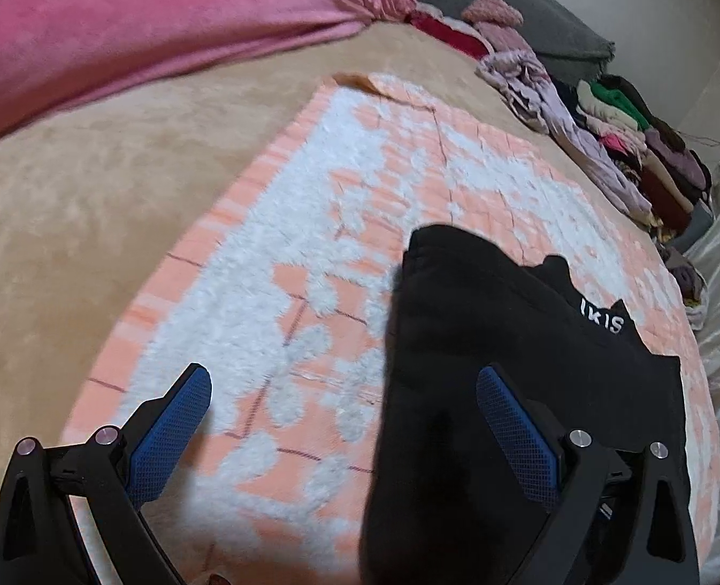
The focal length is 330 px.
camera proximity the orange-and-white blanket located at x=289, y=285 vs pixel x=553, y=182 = orange-and-white blanket located at x=289, y=285
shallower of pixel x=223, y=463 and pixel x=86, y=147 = pixel x=223, y=463
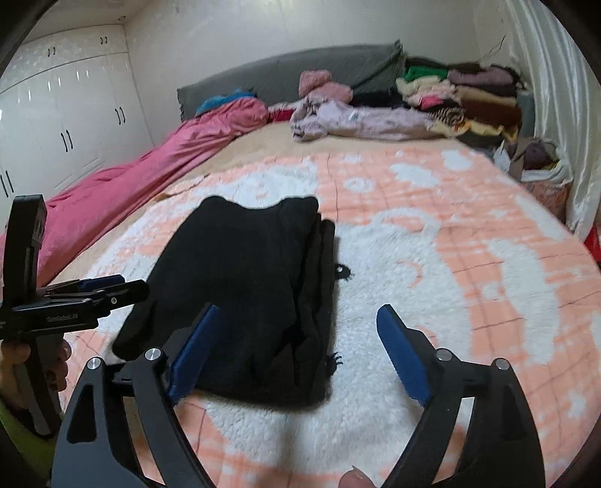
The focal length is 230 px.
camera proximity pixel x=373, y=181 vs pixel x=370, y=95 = pixel x=373, y=181
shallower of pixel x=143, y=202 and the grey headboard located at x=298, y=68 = pixel x=143, y=202
